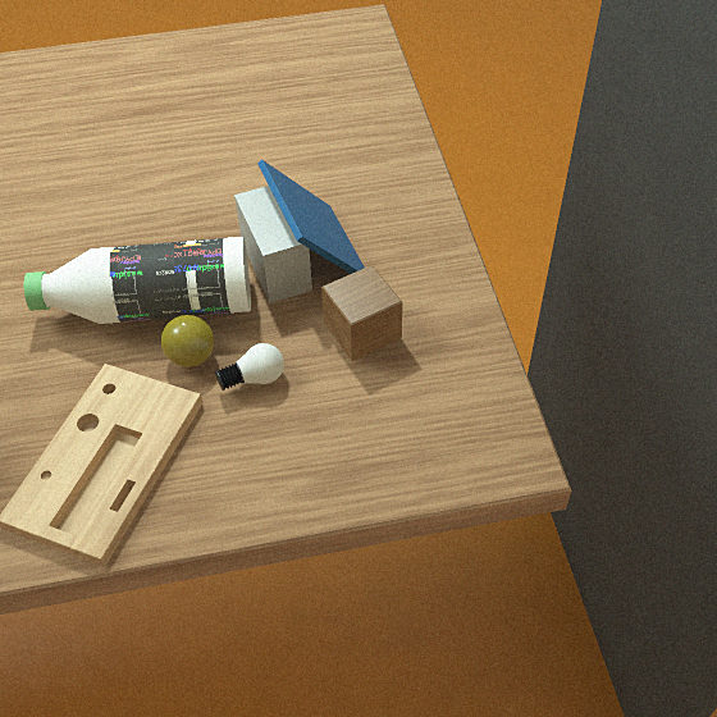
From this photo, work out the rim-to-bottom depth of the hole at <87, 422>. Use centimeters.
0.9
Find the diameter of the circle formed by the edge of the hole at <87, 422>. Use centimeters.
1.6
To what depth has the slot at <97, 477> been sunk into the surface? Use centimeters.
1.0
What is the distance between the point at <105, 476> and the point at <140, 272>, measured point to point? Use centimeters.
15.8
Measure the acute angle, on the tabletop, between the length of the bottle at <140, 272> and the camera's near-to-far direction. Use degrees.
86
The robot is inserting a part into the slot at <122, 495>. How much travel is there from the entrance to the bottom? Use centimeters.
1.0
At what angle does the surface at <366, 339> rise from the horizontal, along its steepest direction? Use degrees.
90
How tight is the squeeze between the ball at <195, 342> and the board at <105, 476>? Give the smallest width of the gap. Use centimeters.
1.7
